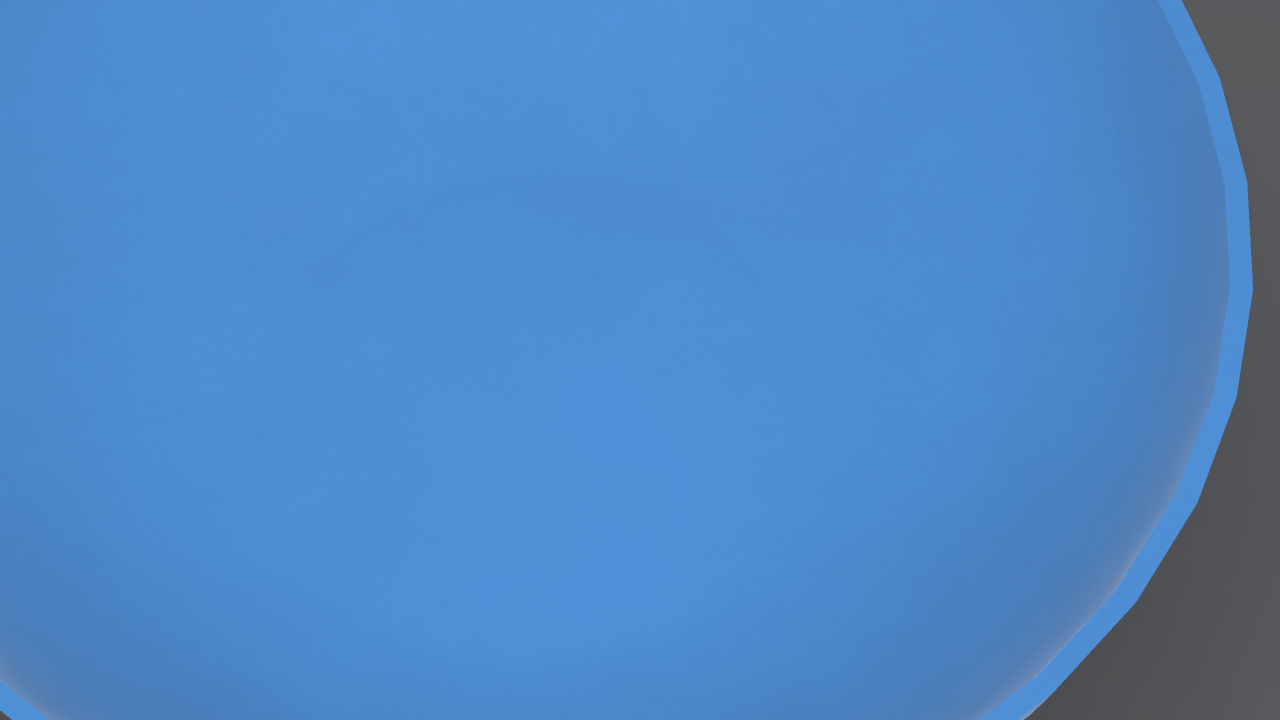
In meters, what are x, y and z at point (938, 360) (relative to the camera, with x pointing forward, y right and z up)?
(0.788, 0.041, 0.000)

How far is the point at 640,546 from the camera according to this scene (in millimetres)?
777

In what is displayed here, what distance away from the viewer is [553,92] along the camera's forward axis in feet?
2.671

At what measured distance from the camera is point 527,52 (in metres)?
0.815

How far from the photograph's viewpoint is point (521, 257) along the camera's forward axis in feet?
2.629

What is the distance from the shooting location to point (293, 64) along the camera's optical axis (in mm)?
810

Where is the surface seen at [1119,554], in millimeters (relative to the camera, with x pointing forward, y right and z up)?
(739, 62, -25)

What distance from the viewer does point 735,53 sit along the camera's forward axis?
0.811 meters

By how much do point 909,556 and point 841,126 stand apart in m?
0.069

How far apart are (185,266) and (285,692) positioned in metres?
0.070

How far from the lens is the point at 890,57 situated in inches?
31.62

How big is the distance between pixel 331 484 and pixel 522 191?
0.054m

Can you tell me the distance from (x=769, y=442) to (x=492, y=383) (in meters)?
0.039

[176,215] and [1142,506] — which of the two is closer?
[1142,506]

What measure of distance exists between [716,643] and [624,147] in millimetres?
81

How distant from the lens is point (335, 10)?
812 millimetres

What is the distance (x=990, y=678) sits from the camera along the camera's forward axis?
0.740m

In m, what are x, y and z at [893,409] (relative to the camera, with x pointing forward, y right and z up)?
(0.787, 0.035, -0.007)

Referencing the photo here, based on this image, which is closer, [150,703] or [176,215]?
[150,703]

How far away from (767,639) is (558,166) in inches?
3.22

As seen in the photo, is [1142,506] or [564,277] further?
[564,277]
